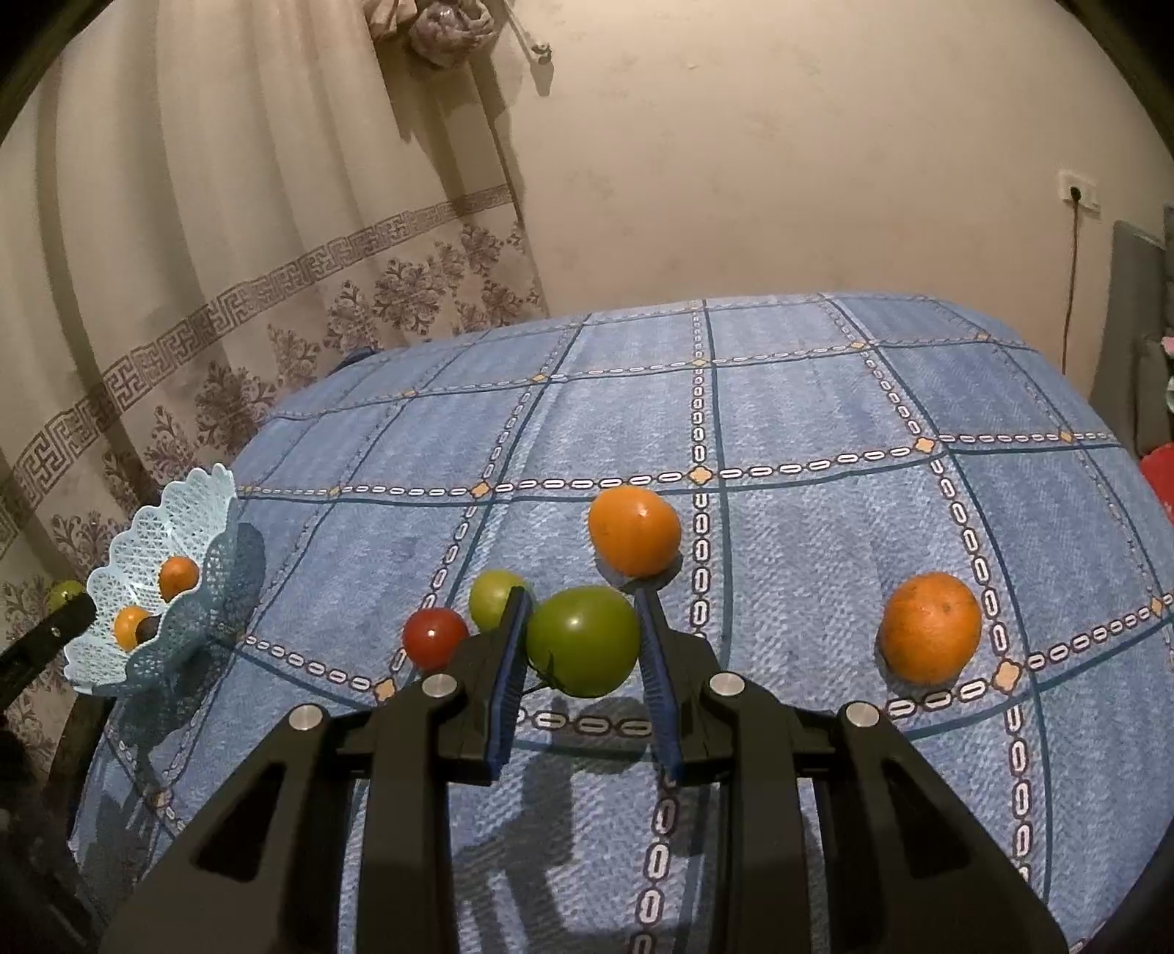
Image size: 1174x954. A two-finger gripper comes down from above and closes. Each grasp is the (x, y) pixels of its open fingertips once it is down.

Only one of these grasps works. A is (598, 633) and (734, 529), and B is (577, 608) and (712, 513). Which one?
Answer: B

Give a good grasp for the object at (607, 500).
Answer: [[569, 600], [686, 496]]

